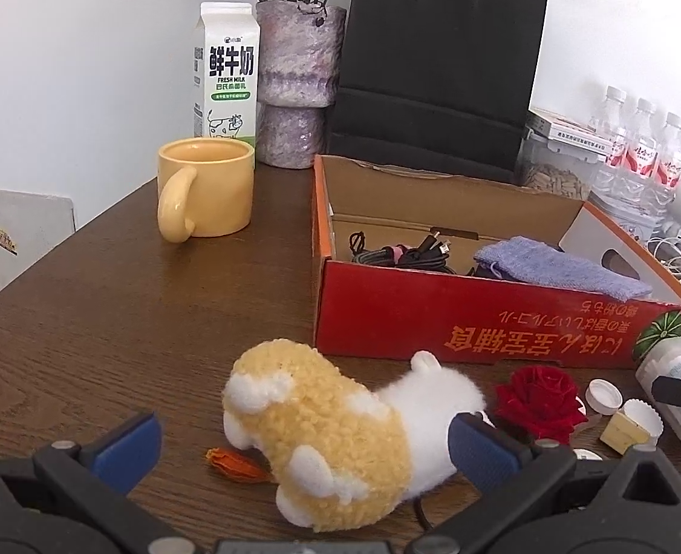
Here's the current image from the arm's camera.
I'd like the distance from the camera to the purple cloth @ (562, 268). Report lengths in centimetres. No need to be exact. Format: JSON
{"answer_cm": 34}
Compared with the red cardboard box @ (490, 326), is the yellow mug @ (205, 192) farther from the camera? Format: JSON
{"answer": true}
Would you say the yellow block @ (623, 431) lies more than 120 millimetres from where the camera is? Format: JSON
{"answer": true}
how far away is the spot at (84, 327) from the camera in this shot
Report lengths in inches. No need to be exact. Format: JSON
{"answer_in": 11}
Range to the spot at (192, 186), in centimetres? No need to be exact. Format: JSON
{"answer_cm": 38}
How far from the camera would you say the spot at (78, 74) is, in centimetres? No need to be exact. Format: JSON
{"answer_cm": 70}
